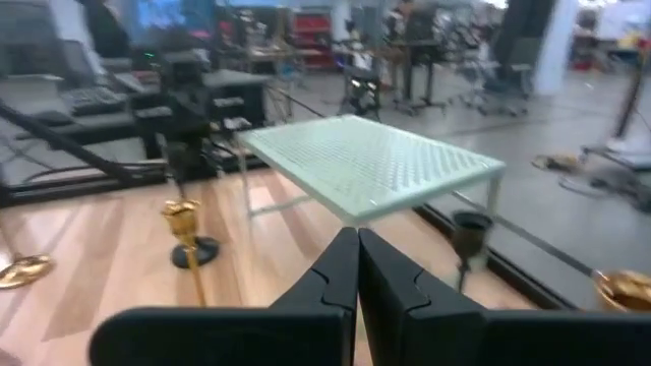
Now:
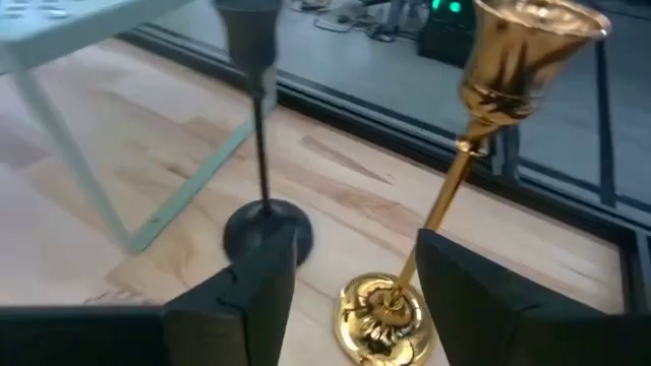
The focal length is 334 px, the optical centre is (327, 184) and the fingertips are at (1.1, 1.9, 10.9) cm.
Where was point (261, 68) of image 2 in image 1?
[469, 257]
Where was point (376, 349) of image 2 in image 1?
out of view
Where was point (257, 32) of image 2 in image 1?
[471, 238]
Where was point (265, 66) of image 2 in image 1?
[472, 256]
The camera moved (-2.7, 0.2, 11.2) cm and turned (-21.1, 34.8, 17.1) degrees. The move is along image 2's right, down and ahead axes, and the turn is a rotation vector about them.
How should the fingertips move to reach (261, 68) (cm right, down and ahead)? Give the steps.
Same point in image 1: (469, 257)
Lens distortion: small
Without the rotation = (469, 257) rotated by (21.1, -34.8, -17.1) degrees = (254, 118)
Shift in y = 118 − 68 = 50 px
Pixels from centre = 118 − 184 = -66 px
Depth = (focal length × move down − pixels from centre × move ahead) / shift = (334 × 0.2 − (-66) × 11.2) / 50 = (66.8 − (-739.2)) / 50 = 806 / 50 = 16.1 cm
Right of the camera = (x − centre x) × depth / focal length = (261 − 327) × 16.1 / 334 = -3.2 cm
Down from the camera = (y − centre y) × depth / focal length = (68 − 184) × 16.1 / 334 = -5.6 cm
Offset = (right, down, depth) − fingertips = (-3.2, -5.6, 16.1) − (1.1, 1.9, 10.9) = (-4.3, -7.5, 5.2) cm
Between the fingers? no
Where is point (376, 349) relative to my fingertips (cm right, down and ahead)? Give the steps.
Same point in image 1: out of view, so can't triangulate
Depth by eye ≈ 19.8 cm
Right of the camera = (x − centre x) × depth / focal length = (376 − 327) × 19.8 / 334 = 2.9 cm
Down from the camera = (y − centre y) × depth / focal length = (349 − 184) × 19.8 / 334 = 9.8 cm
Offset = (right, down, depth) − fingertips = (2.9, 9.8, 19.8) − (1.1, 1.9, 10.9) = (1.8, 7.9, 8.9) cm
Between the fingers? no
